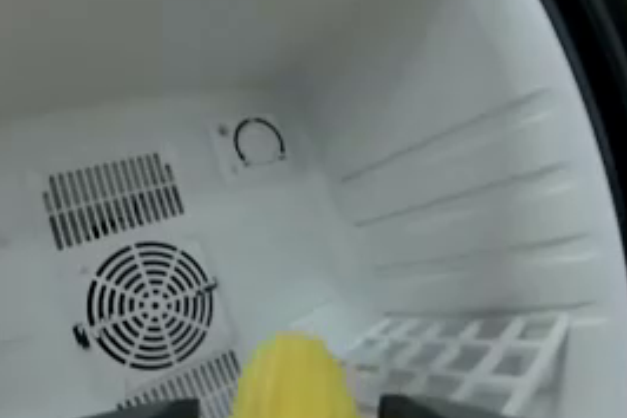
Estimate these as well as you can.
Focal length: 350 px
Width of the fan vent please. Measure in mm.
About 85 mm.
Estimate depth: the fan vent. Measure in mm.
About 225 mm.
